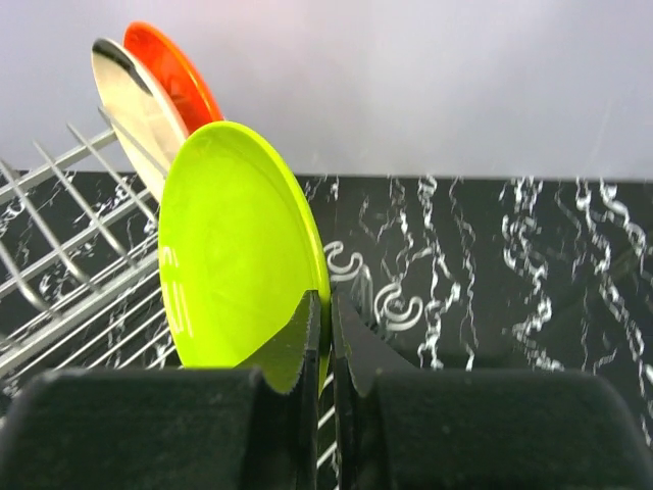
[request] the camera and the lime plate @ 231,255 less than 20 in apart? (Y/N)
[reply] Y
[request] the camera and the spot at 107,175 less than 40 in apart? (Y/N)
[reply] Y
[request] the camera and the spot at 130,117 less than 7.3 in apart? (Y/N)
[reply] N
